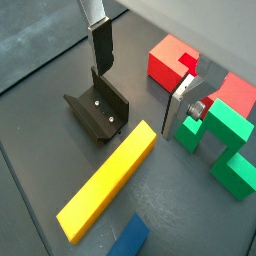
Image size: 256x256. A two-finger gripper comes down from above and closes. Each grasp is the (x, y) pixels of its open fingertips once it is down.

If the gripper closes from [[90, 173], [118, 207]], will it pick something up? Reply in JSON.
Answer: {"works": true}

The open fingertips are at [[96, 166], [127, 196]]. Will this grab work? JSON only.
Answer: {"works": true}

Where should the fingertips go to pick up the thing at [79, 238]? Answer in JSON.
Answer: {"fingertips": [[99, 162], [126, 199]]}

